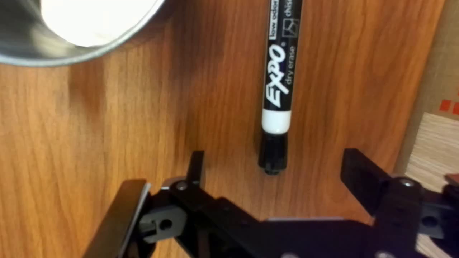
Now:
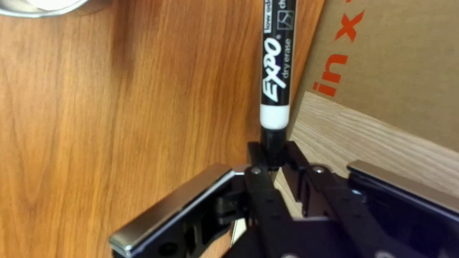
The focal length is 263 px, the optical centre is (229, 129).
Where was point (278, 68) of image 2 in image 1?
moved
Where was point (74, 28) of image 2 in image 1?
[120, 65]
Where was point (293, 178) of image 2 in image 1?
on the gripper
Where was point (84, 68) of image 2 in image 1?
[134, 114]
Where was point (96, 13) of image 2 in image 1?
[146, 42]
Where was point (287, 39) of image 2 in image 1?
moved
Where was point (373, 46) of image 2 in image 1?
out of view
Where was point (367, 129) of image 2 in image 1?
out of view
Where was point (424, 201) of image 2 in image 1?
on the gripper
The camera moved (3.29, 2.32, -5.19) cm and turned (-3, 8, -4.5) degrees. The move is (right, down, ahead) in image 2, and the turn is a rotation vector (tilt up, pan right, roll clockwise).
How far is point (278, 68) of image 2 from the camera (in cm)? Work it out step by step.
Same point in image 1: it moved, so can't triangulate
Depth ≈ 13.8 cm
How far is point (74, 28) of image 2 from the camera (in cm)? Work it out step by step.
Same point in image 1: (120, 65)
Lens distortion: small
Without the rotation = (120, 65) rotated by (3, -8, 4.5) degrees = (78, 34)
Shift in y = 34 - 28 = 6 px, too small to triangulate
Depth ≈ 18.5 cm
